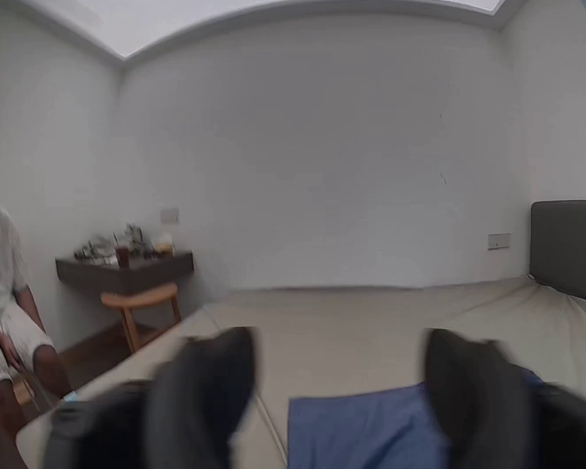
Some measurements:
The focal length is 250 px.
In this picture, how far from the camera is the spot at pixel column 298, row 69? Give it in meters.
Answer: 1.38 m
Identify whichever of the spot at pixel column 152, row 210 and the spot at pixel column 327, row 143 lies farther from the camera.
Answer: the spot at pixel column 152, row 210
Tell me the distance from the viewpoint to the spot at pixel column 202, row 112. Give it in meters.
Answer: 1.56 m
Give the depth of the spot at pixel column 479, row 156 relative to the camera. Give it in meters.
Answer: 1.18 m
